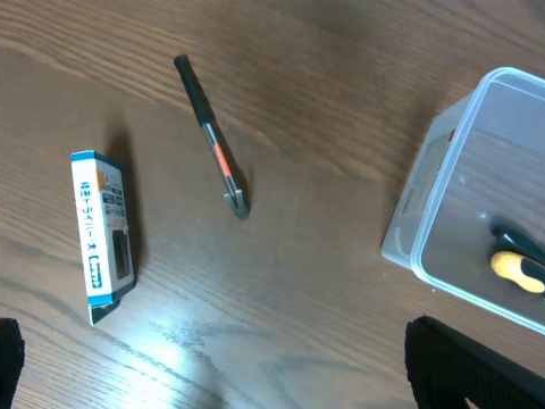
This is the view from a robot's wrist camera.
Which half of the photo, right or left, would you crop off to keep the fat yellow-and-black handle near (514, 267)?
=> left
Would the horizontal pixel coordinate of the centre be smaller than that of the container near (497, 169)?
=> yes
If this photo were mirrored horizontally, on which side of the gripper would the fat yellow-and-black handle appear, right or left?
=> left
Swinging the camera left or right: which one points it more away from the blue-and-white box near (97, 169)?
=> right
